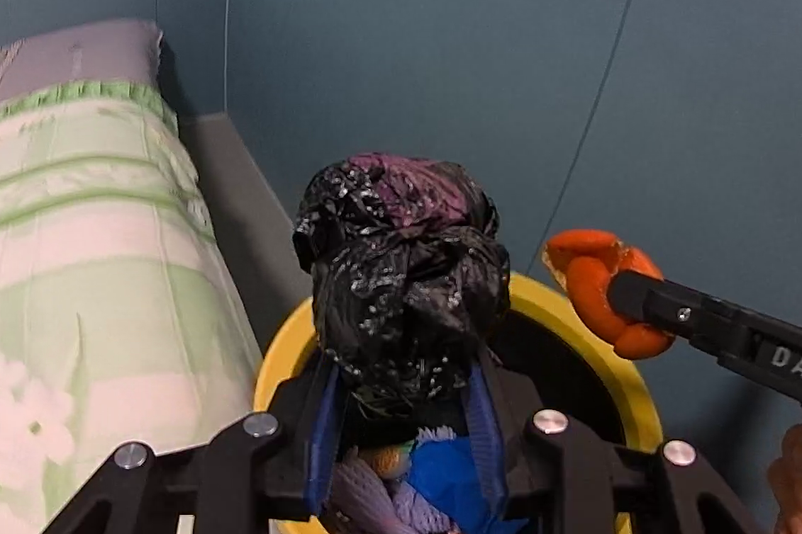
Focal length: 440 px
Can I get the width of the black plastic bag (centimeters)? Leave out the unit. 5.0
